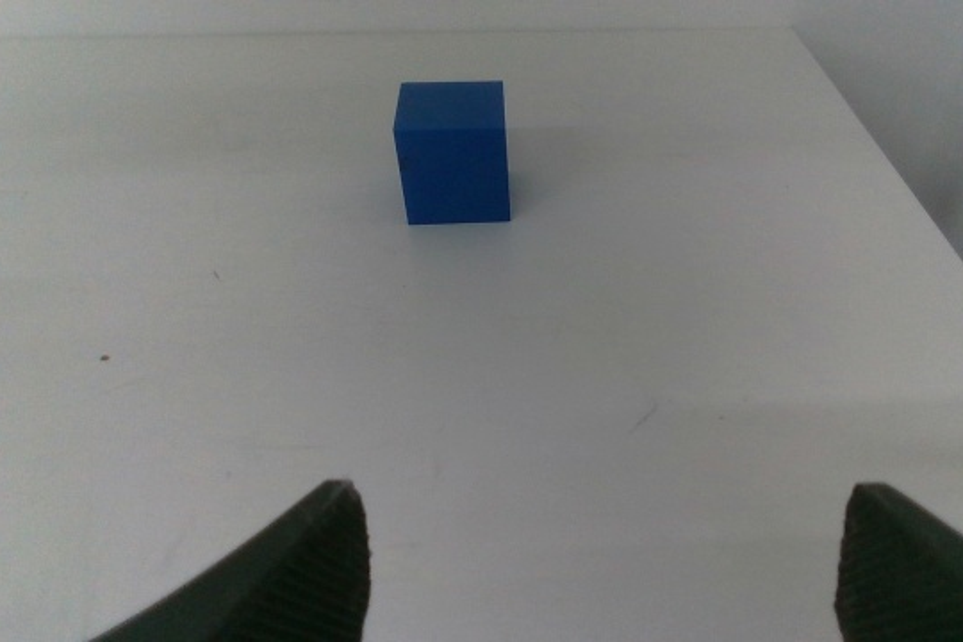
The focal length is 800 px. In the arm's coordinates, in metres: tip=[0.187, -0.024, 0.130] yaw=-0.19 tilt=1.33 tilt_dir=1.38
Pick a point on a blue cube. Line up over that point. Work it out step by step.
Blue cube: at (455, 152)
Spot straight below the gripper: below the picture
Error right in the picture ≈ -0.058 m
Error up in the picture ≈ 0.271 m
Picture right, in the arm's axes = (cos(yaw), sin(yaw)) = (cos(-0.19), sin(-0.19)) = (0.982, -0.189)
Picture up, in the arm's axes = (-sin(yaw), cos(yaw)) = (0.189, 0.982)
Move = error right × picture right + error up × picture up = -0.058 × (0.982, -0.189) + 0.271 × (0.189, 0.982) = (-0.006, 0.277) m
Target = tip + move = (0.187, -0.024) + (-0.006, 0.277) = (0.181, 0.253) m
Length of the move = √((-0.006)² + 0.277²) = 0.277 m
Already lined up (within 0.02 m)? 0.277 ≥ 0.02, so no
